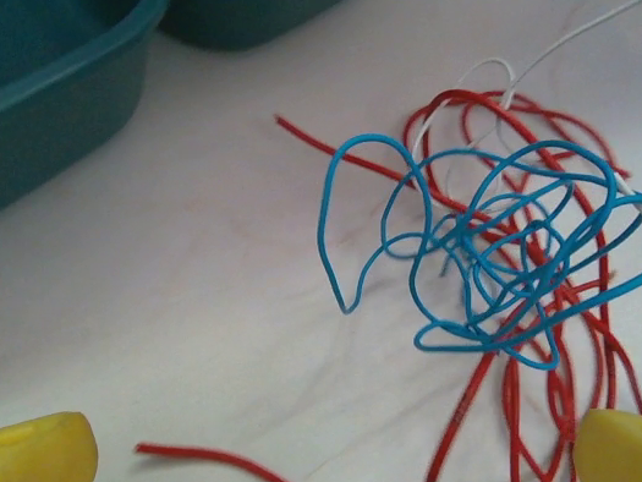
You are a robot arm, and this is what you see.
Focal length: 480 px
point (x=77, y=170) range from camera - 18 centimetres
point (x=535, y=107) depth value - 28 centimetres
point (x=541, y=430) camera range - 20 centimetres
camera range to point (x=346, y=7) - 26 centimetres
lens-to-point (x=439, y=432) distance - 18 centimetres
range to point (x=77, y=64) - 12 centimetres
